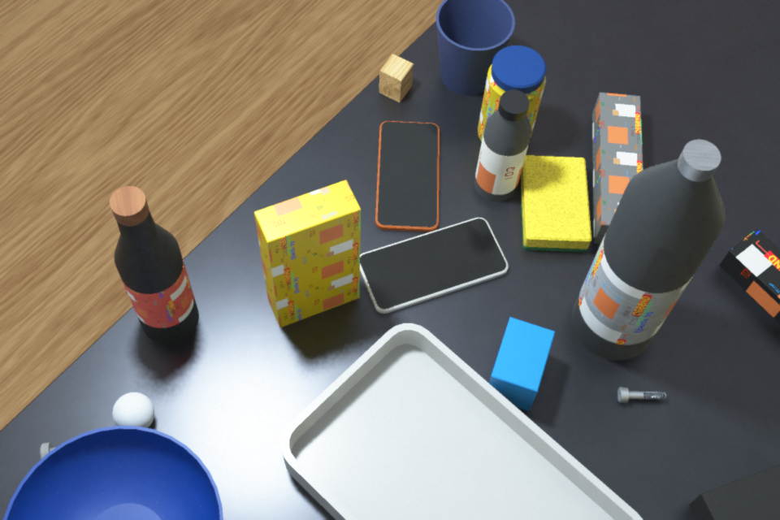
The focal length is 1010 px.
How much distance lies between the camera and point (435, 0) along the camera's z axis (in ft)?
7.730

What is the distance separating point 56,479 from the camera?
37.04 inches

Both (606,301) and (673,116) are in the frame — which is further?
(673,116)

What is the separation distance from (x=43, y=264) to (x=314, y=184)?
103.9 cm

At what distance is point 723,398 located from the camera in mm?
1037

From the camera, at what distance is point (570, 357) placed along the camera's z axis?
105.3cm

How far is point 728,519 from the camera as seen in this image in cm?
93.7

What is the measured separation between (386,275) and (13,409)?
1056 millimetres

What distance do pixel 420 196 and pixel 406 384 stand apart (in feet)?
0.735

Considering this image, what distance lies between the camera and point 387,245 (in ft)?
3.612

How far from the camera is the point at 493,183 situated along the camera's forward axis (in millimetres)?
1110

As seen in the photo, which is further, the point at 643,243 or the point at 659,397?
the point at 659,397

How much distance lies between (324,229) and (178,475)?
10.73 inches

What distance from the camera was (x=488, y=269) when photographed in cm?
109.0

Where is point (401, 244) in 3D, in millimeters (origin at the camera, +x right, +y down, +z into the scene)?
(13, -16, 1101)

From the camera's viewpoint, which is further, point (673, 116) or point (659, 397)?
point (673, 116)

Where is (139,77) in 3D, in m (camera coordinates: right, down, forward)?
(-0.549, -0.400, 2.219)

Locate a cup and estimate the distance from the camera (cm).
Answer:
(471,32), 120.8 cm
